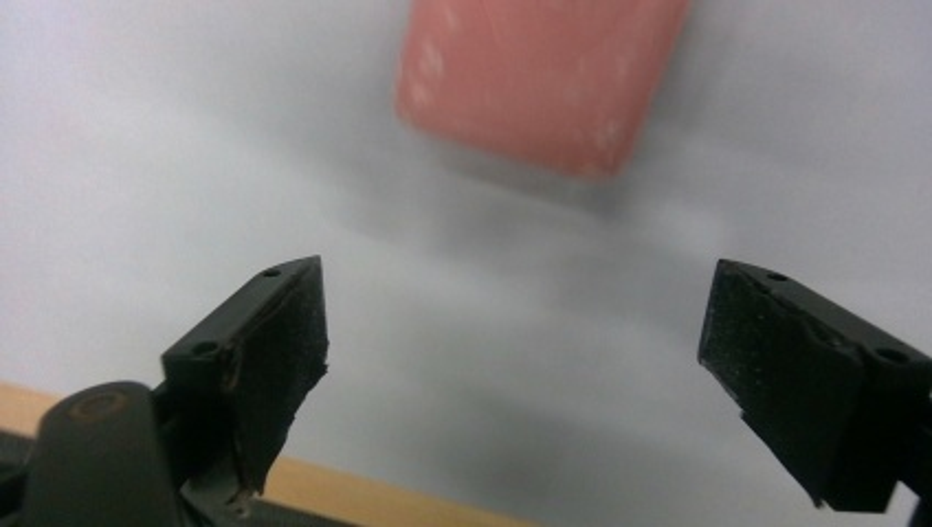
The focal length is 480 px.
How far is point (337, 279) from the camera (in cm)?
14.3
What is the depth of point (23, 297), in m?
0.152
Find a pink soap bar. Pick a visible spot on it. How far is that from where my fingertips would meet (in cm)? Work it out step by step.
Where the fingertips would meet: pixel (502, 299), depth ~ 11.2 cm
Pink soap bar: pixel (528, 75), depth ~ 9.3 cm
Forward = object depth - fingertip depth = 9.3 - 11.2 = -1.9 cm
Right of the fingertips ~ 0.4 cm
Down from the fingertips ~ -4.5 cm
Total distance = sqrt(forward**2 + right**2 + down**2) = sqrt((-1.9)**2 + 0.4**2 + (-4.5)**2) = 4.9 cm
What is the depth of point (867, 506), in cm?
6.7
